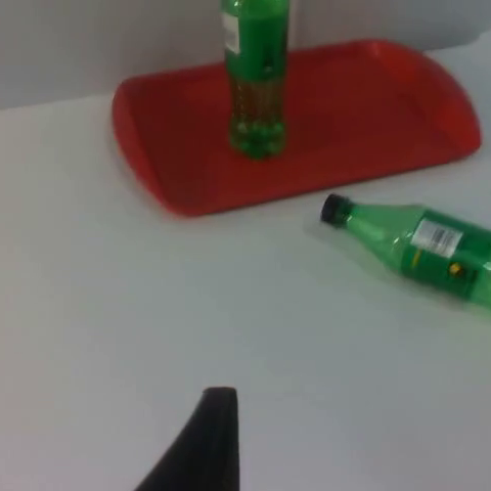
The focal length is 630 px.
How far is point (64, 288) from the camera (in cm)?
53.6
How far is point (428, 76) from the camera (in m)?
0.74
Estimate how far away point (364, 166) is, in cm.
64.9
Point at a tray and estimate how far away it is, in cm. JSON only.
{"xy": [374, 109], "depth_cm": 72.7}
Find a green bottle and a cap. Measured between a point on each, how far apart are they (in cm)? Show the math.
Green bottle: at (429, 246), depth: about 50.3 cm
Cap: at (338, 207), depth: about 55.5 cm
Difference across the image: about 7.4 cm
Depth difference = 55.5 - 50.3 = 5.2 cm
Distance = sqrt(difference across the image^2 + depth difference^2) = sqrt(7.4^2 + 5.2^2) = 9.0 cm
